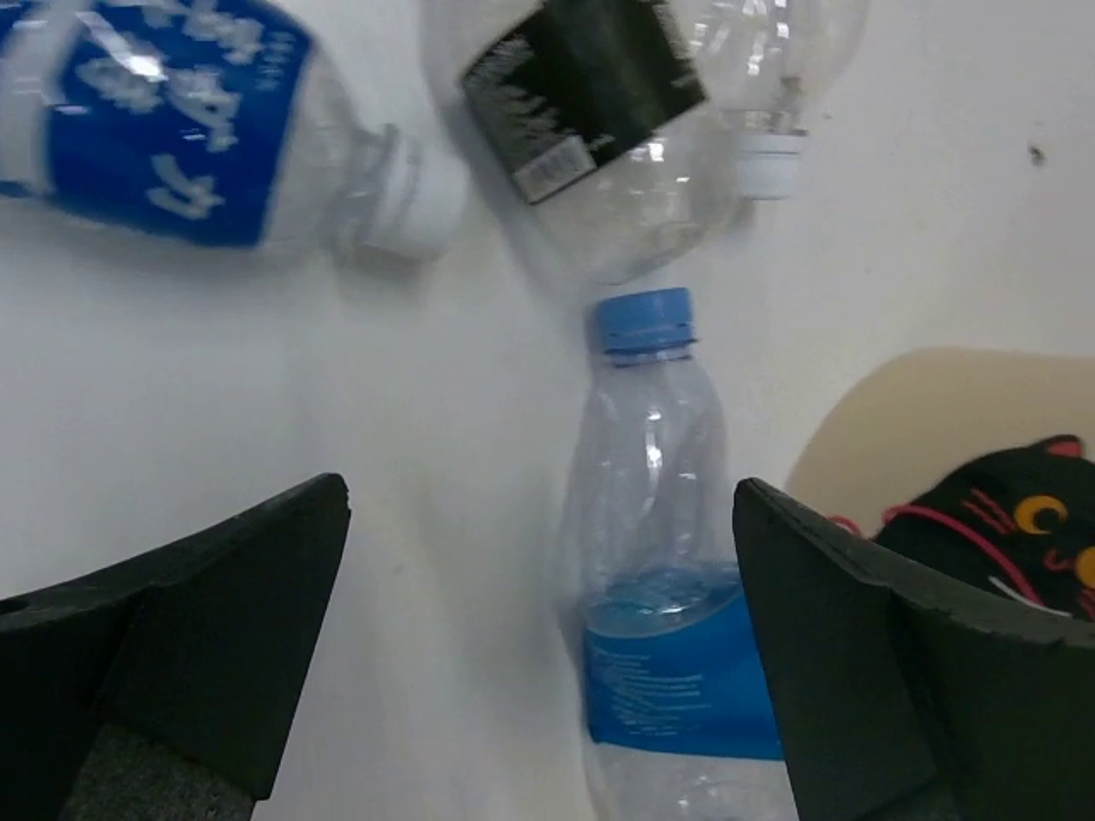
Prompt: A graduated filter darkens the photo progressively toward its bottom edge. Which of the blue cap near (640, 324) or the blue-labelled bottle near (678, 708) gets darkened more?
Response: The blue-labelled bottle.

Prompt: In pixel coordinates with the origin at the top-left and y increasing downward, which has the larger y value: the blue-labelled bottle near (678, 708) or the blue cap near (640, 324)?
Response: The blue-labelled bottle.

